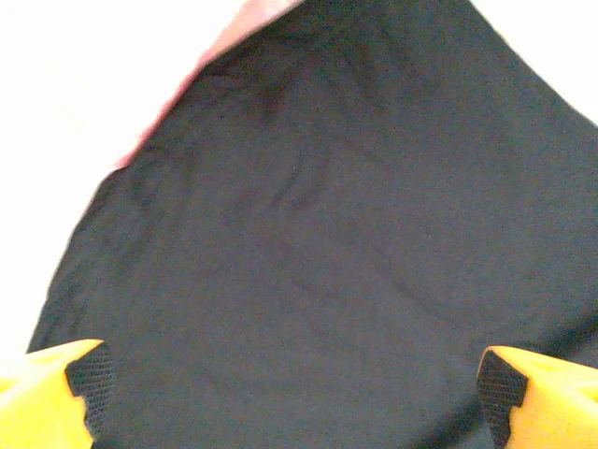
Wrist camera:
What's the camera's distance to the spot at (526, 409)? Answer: Estimated at 7.7cm.
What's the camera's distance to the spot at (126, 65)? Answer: Estimated at 17.8cm.
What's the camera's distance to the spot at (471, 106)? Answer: Estimated at 22.2cm.
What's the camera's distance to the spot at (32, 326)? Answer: Estimated at 17.5cm.
